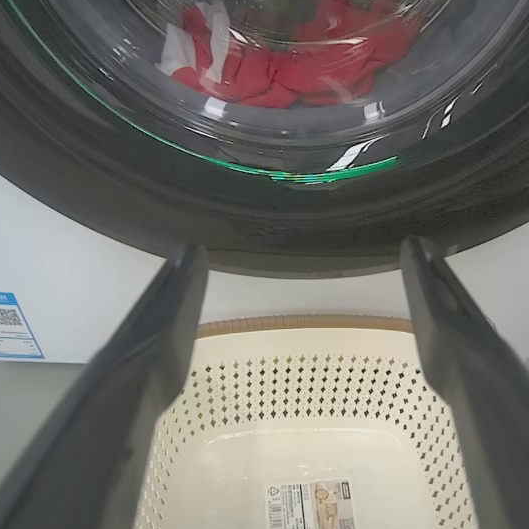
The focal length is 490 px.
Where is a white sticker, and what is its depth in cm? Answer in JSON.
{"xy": [309, 506], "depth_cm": 45.5}
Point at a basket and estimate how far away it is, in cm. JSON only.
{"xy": [309, 421], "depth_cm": 51.2}
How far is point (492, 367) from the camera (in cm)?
7.0
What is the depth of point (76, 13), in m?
0.303
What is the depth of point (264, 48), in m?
0.381
